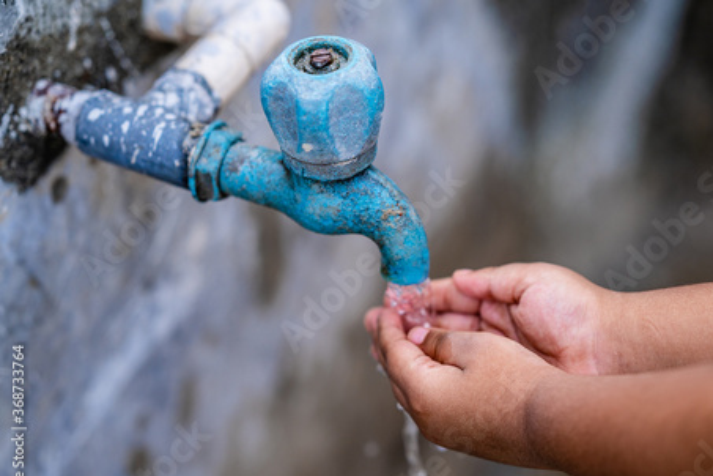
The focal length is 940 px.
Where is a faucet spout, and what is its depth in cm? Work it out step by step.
Pixel: (325, 202)
Edge pixels: (202, 148), (428, 251)
Apparent span = √((428 − 202)² + (251 − 148)²) = 248 px
Physical span ≈ 8.8 cm
Depth = focal length × physical span / apparent span = 940 × 8.8 / 248 = 33.4 cm
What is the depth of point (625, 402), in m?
0.270
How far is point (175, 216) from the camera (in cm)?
45.4
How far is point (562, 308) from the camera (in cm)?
39.5
